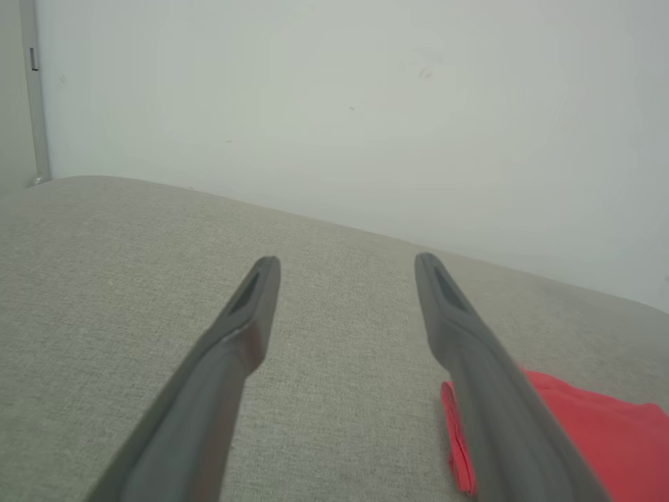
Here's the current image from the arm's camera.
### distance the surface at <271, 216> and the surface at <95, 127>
17.0 inches.

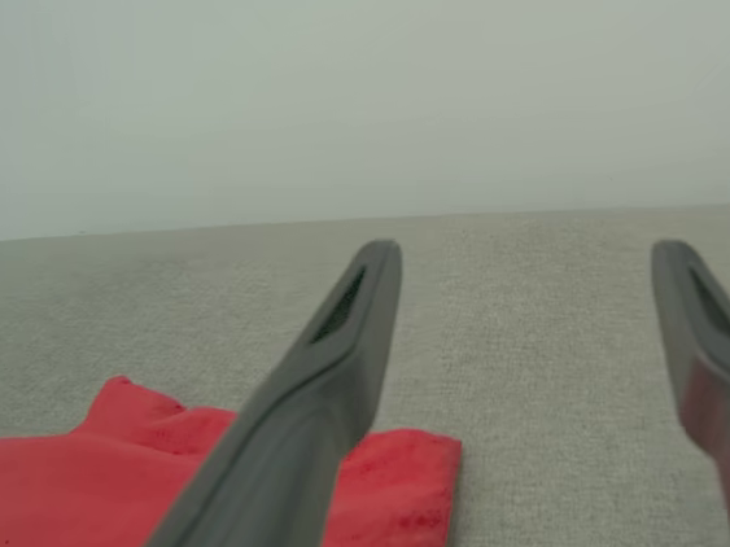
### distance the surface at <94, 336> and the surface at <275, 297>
4.6 inches.

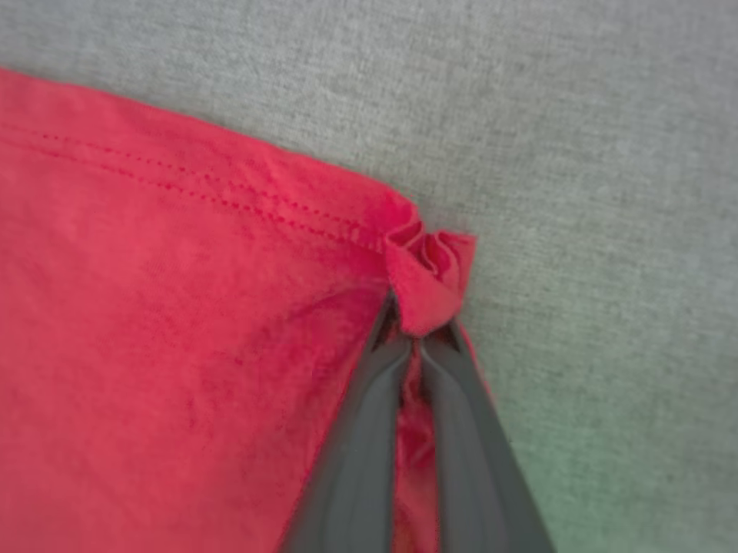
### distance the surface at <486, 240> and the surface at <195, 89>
3.1 inches.

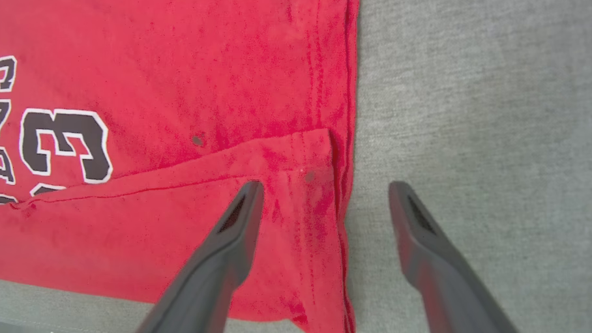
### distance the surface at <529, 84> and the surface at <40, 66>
10.9 inches.

